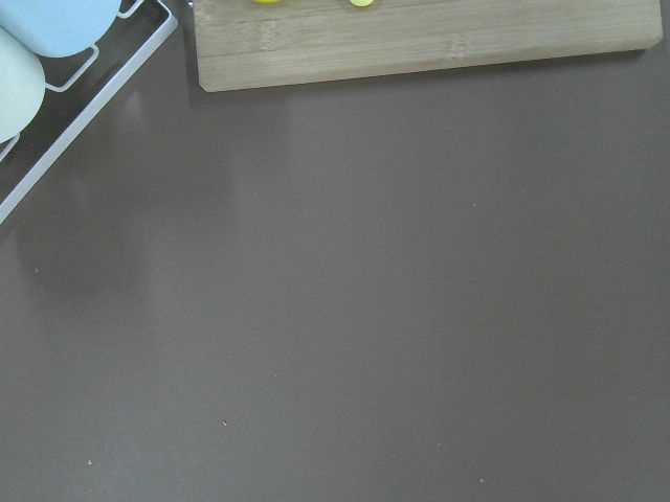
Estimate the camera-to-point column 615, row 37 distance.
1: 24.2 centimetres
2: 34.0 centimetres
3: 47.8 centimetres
2
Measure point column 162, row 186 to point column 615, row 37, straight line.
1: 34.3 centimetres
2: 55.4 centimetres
1
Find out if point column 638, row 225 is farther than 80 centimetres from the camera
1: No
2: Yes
1
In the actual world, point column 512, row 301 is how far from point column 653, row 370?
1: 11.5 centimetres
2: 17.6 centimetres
1
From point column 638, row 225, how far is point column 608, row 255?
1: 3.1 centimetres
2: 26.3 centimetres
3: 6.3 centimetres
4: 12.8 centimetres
1
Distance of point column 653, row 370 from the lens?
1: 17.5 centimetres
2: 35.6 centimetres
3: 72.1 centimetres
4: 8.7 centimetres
2
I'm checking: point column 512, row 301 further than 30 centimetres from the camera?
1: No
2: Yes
2
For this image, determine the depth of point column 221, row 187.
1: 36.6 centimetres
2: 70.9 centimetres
1
